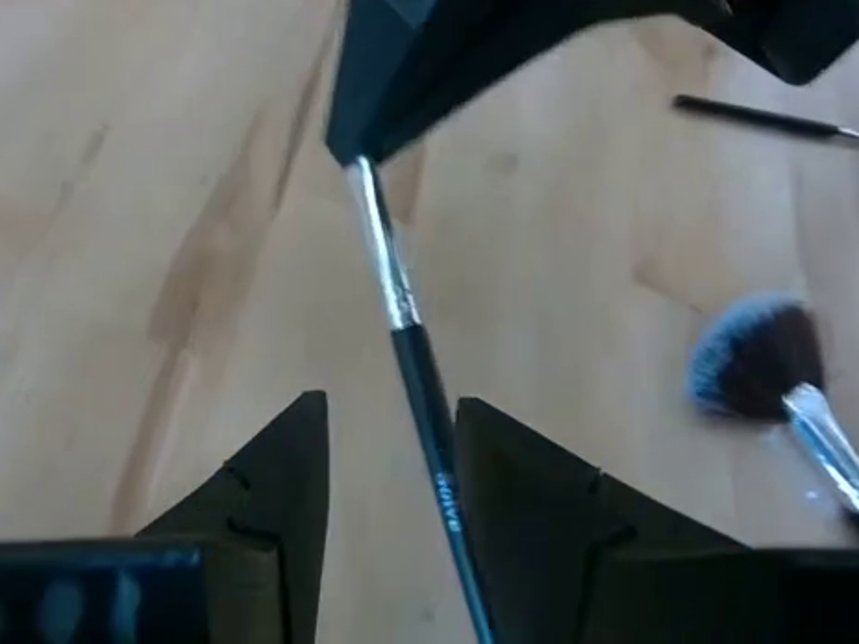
**To aim at the silver ferrule near 363,173, must I shift up or down in what my camera sees?**
up

**Say how far the tool tip is from the fan brush.**
0.17 m

**What's the along-axis gap between the gripper tips and the silver ferrule near 363,173?**
0.03 m

